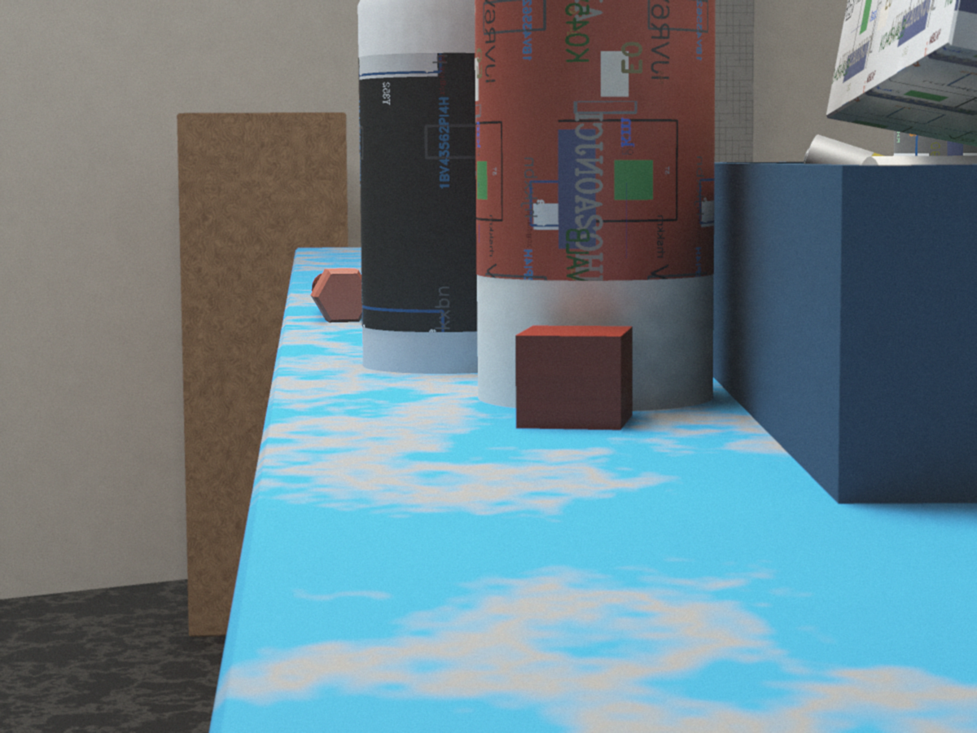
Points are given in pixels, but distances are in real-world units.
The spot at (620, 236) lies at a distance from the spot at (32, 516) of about 347.1 cm.
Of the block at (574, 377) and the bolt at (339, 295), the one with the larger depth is the bolt.
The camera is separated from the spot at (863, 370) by 43.4 cm.
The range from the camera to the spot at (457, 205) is 70.2 cm.
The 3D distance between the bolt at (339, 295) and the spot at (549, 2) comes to 36.3 cm.
